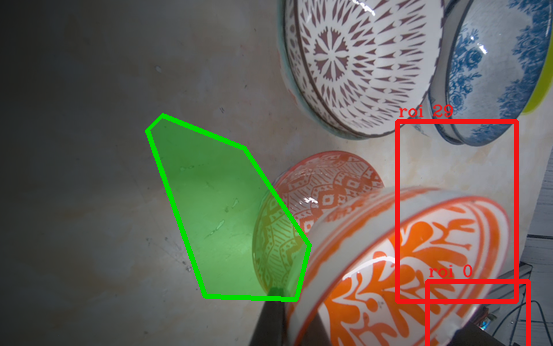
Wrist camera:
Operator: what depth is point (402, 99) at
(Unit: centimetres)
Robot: Somewhere near 14.3 cm.
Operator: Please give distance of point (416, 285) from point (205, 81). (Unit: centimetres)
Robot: 19.6 cm or so.
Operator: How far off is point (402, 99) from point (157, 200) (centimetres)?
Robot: Looks like 19.4 cm.
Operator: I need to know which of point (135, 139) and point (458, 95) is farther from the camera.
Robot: Point (458, 95) lies farther out.
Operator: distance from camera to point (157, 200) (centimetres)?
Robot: Somewhere near 14.3 cm.
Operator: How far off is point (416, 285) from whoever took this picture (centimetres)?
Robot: The depth is 12.8 cm.
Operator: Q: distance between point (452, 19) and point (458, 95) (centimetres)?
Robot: Looks like 8.6 cm.
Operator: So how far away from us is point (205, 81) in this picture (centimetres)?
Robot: It's 14.0 cm away.
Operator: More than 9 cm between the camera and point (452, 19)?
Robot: yes
